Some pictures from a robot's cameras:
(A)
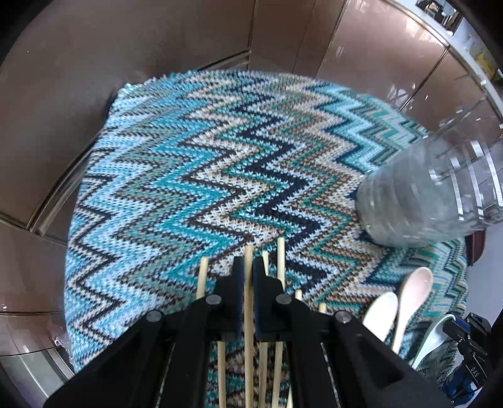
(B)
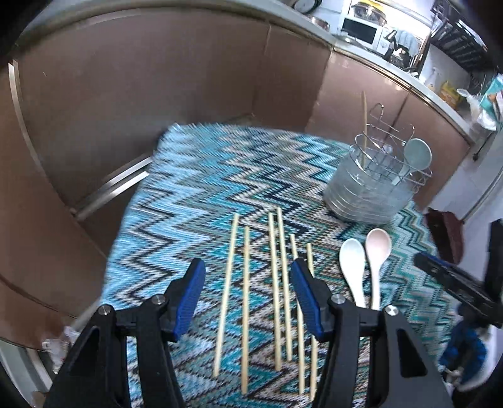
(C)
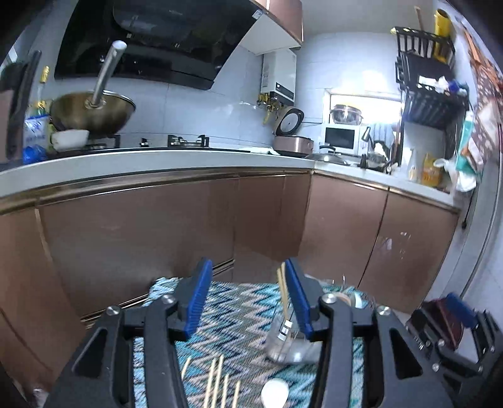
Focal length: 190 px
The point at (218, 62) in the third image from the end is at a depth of 30 cm.
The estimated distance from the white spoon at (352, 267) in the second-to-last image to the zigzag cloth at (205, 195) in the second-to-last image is 22 cm.
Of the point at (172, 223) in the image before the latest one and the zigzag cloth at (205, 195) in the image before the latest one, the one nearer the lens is the point at (172, 223) in the image before the latest one.
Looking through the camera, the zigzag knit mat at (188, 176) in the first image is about 16 cm away.
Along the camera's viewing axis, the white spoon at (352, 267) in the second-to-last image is 22 cm out.
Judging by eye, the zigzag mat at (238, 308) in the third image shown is 41 cm from the camera.
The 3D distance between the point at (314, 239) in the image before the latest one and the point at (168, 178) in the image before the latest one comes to 23 cm.
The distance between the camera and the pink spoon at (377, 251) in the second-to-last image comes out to 23 cm.
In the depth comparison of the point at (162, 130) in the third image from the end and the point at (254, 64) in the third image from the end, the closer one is the point at (162, 130) in the third image from the end.
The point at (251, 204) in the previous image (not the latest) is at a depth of 27 cm.
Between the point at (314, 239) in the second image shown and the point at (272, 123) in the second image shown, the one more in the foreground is the point at (314, 239) in the second image shown.
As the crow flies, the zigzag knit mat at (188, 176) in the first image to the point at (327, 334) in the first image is 15 cm.
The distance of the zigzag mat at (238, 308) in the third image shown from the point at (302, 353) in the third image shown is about 20 cm.
